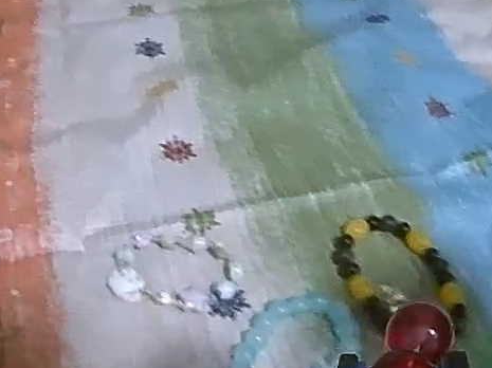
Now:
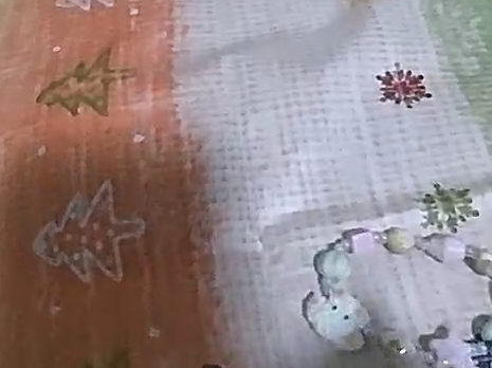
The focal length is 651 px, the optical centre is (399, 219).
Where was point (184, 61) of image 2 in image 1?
[38, 137]
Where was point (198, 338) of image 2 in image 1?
[41, 296]
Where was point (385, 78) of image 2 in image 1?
[166, 145]
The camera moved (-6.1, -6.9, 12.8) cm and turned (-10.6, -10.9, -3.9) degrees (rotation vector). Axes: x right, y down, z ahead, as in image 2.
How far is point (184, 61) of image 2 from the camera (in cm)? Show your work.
Match in image 1: (38, 137)
Lens distortion: too large to triangulate
Depth ≈ 26.0 cm
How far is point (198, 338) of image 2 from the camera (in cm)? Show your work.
Match in image 1: (41, 296)
Lens distortion: too large to triangulate
Depth ≈ 20.3 cm
